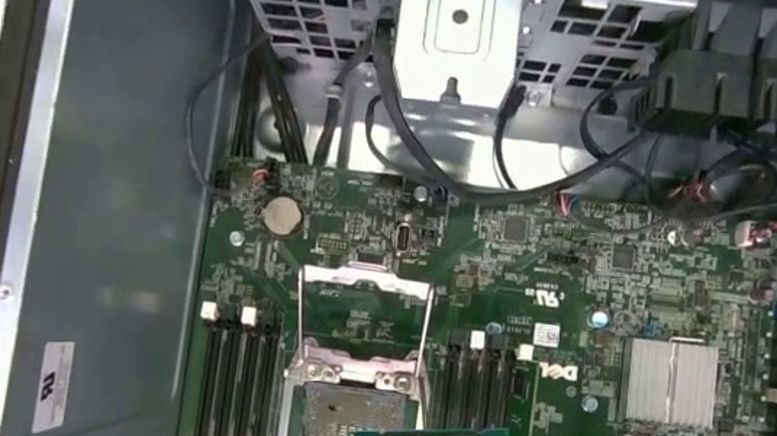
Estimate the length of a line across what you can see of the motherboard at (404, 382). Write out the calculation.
Physical size ~ 30.2 cm
Opposite edges: (188, 359), (767, 422)
Apparent size = sqrt((767 - 188)**2 + (422 - 359)**2) = 582 px
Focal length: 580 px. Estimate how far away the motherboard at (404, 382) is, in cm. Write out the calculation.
Distance from the camera = focal length * physical size / apparent size = 580 * 30.2 / 582 = 30.1 cm
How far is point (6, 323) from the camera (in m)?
0.155
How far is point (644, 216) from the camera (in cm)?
30.3
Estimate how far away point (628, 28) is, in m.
0.252
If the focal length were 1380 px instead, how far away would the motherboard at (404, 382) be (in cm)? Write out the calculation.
Distance from the camera = focal length * physical size / apparent size = 1380 * 30.2 / 582 = 71.6 cm
